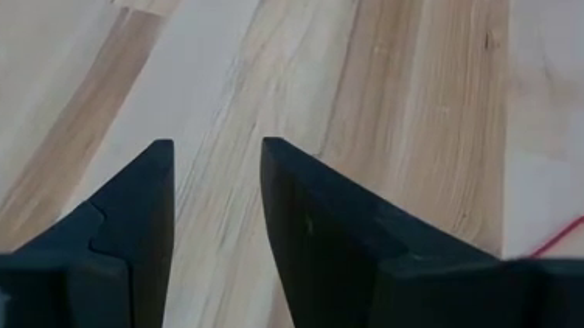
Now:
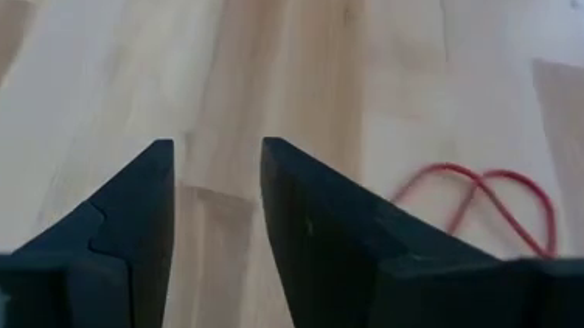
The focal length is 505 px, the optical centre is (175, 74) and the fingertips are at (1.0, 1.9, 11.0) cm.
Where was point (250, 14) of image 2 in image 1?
[380, 37]
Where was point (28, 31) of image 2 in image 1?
[155, 43]
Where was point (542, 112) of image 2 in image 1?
out of view
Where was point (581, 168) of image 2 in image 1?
out of view
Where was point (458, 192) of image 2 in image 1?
out of view
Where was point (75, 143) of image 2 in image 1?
[197, 161]
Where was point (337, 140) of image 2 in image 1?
[476, 179]
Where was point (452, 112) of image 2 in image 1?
out of view
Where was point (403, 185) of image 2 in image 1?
[553, 235]
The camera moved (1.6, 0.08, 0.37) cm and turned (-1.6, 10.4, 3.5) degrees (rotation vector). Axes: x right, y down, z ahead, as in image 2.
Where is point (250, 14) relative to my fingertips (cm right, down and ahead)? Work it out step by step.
In image 1: (380, 37)
Lens distortion: small
Without the rotation = (380, 37) rotated by (1.6, -10.4, -3.5) degrees = (277, 16)
Shift in x = 277 - 250 = 27 px
Pixels from centre = 277 - 175 = 102 px
Depth = (focal length * move right - pixels from centre * move ahead) / shift = (505 * 1.6 - 102 * 0.37) / 27 = (808 - 37.74) / 27 = 770.26 / 27 = 28.5 cm
Right of the camera = (x - centre x) * depth / focal length = (250 - 175) * 28.5 / 505 = 4.2 cm
Down from the camera = (y - centre y) * depth / focal length = (14 - 74) * 28.5 / 505 = -3.4 cm
From the fingertips = (right, down, depth) - fingertips = (4.2, -3.4, 28.5) - (1.0, 1.9, 11.0) = (3.2, -5.3, 17.5) cm
Between the fingers? no
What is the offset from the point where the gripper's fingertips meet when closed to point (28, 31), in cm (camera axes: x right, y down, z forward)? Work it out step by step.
In image 1: (155, 43)
Lens distortion: small
Without the rotation = (155, 43) rotated by (1.6, -10.4, -3.5) degrees = (59, 32)
Shift in x = 59 - 28 = 31 px
Pixels from centre = 59 - 175 = -116 px
Depth = (focal length * move right - pixels from centre * move ahead) / shift = (505 * 1.6 - (-116) * 0.37) / 31 = (808 - (-42.92)) / 31 = 850.92 / 31 = 27.4 cm
Right of the camera = (x - centre x) * depth / focal length = (28 - 175) * 27.4 / 505 = -8.0 cm
Down from the camera = (y - centre y) * depth / focal length = (31 - 74) * 27.4 / 505 = -2.3 cm
From the fingertips = (right, down, depth) - fingertips = (-8.0, -2.3, 27.4) - (1.0, 1.9, 11.0) = (-9.0, -4.2, 16.4) cm
Between the fingers? no
